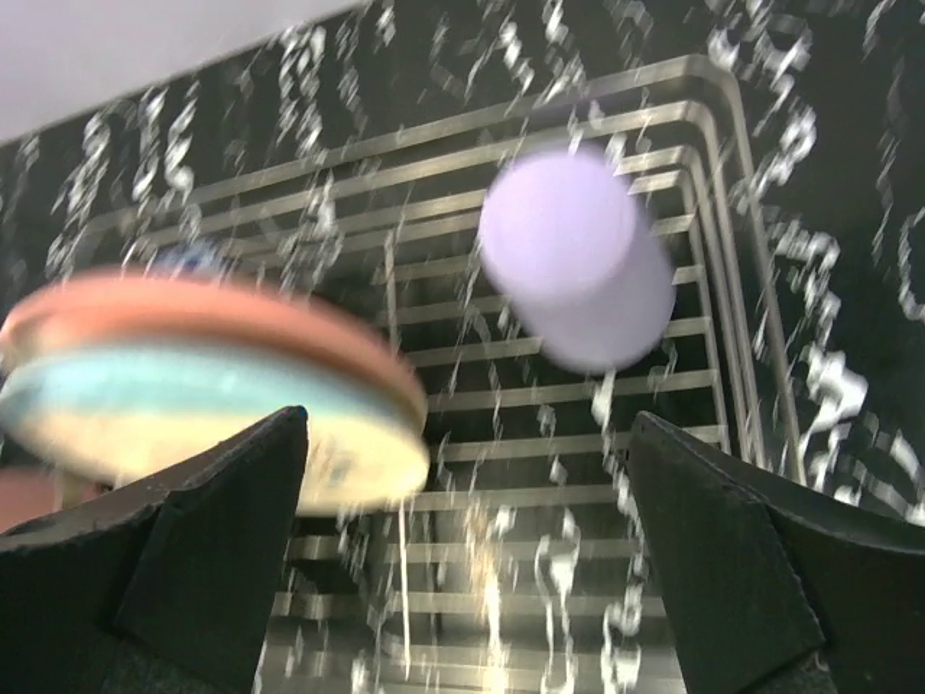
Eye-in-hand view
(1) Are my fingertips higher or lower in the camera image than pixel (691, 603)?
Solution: The fingertips are higher in the camera image.
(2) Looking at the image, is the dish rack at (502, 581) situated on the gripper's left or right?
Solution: Right, judging by the image.
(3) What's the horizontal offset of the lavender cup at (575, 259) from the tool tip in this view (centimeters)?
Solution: Something like 4.1 cm right.
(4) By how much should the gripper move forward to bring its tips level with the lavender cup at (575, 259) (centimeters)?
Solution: That'd be 7.8 cm.
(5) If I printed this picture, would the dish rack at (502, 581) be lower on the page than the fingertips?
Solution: Yes.
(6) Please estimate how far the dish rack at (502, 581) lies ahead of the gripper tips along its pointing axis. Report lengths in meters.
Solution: About 0.037 m, forward only.
